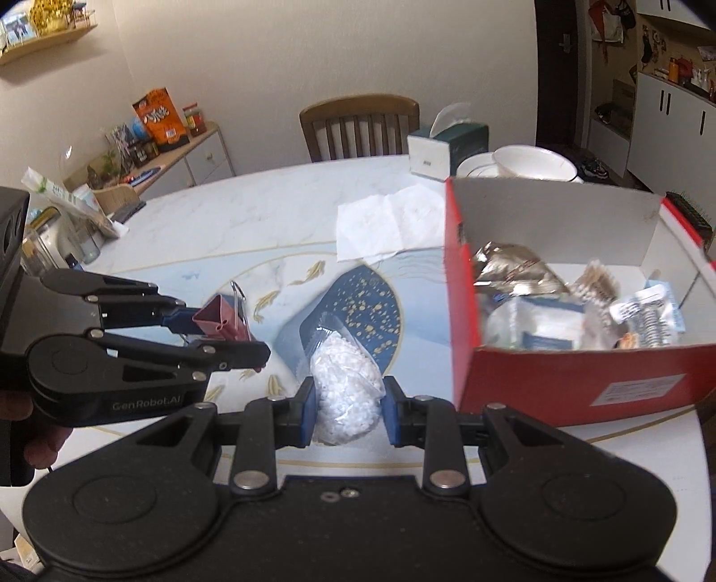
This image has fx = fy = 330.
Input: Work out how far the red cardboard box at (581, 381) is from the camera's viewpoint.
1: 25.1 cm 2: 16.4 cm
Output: 2
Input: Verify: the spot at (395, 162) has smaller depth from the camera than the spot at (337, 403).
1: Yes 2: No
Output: 2
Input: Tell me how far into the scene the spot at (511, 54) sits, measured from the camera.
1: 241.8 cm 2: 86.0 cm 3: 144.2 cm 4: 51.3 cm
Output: 2
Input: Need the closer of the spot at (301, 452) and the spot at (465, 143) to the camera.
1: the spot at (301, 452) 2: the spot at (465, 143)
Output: 1
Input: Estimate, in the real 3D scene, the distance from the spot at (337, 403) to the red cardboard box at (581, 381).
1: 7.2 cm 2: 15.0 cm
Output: 2
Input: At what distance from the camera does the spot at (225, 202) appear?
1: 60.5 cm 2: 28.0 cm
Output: 1
